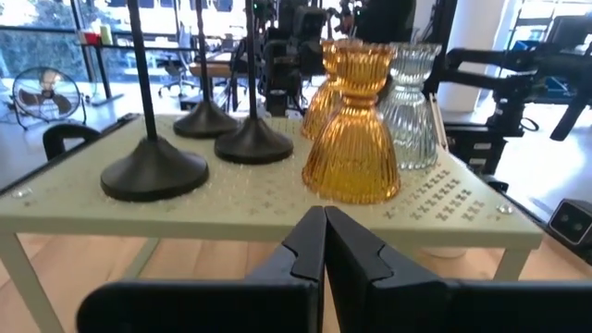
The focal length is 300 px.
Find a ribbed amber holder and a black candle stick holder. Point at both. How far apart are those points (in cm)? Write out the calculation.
Ribbed amber holder: at (350, 174), depth: about 20.1 cm
Black candle stick holder: at (159, 172), depth: about 18.7 cm
Difference across the image: about 12.1 cm
Depth difference = 20.1 - 18.7 = 1.4 cm
Distance = sqrt(difference across the image^2 + depth difference^2) = sqrt(12.1^2 + 1.4^2) = 12.2 cm
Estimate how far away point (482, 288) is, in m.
0.035
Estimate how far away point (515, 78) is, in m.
0.756
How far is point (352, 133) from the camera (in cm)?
20.3
